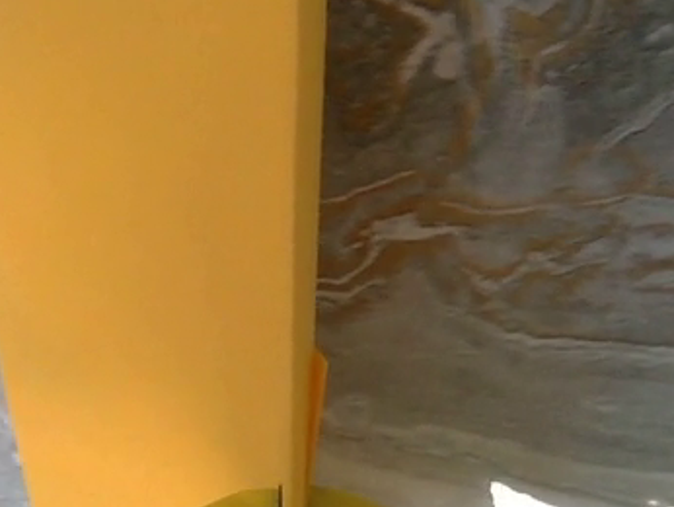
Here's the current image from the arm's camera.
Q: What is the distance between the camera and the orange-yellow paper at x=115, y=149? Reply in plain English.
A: In this image, the depth of the orange-yellow paper at x=115, y=149 is roughly 4.4 inches.
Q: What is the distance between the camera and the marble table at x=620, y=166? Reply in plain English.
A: In this image, the depth of the marble table at x=620, y=166 is roughly 3.6 inches.
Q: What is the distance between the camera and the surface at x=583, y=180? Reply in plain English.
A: In this image, the depth of the surface at x=583, y=180 is roughly 3.6 inches.
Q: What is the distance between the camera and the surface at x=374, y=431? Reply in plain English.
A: In this image, the depth of the surface at x=374, y=431 is roughly 4.3 inches.
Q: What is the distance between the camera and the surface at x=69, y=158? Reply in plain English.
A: In this image, the depth of the surface at x=69, y=158 is roughly 4.5 inches.
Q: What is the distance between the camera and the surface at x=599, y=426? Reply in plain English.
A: In this image, the depth of the surface at x=599, y=426 is roughly 3.9 inches.
